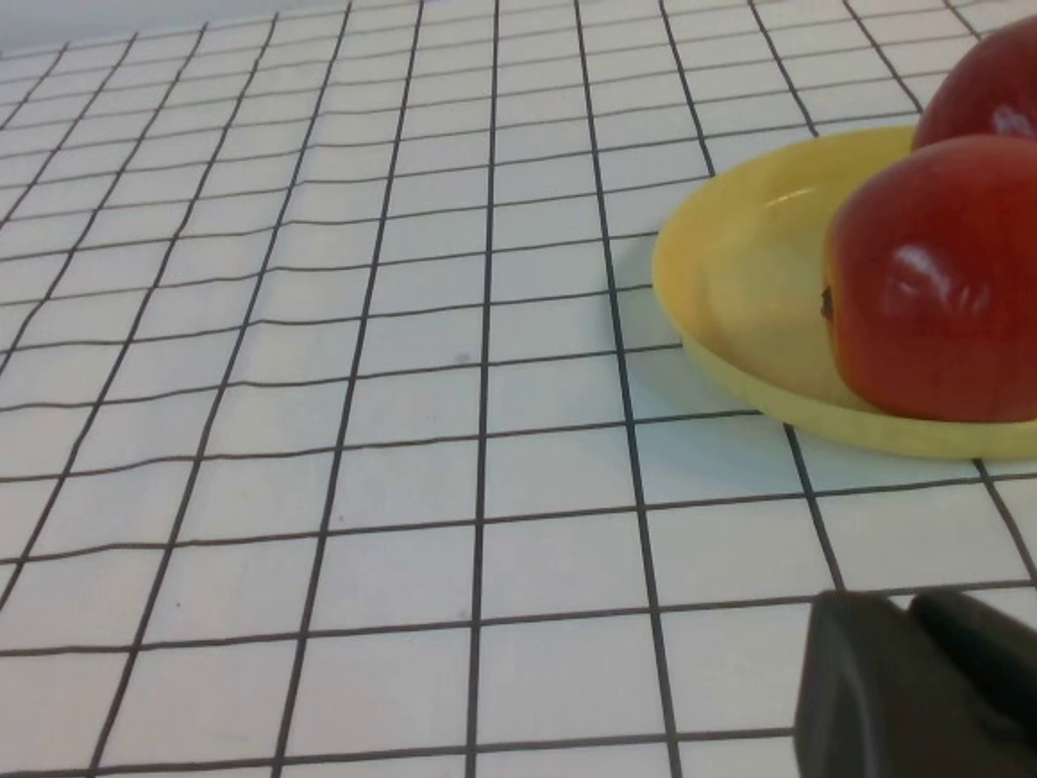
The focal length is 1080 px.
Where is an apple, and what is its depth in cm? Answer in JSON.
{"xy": [941, 249], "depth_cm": 27.1}
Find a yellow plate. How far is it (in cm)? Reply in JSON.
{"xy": [739, 251], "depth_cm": 40.7}
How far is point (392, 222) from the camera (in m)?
0.478
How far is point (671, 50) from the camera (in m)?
0.580
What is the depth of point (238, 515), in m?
0.340
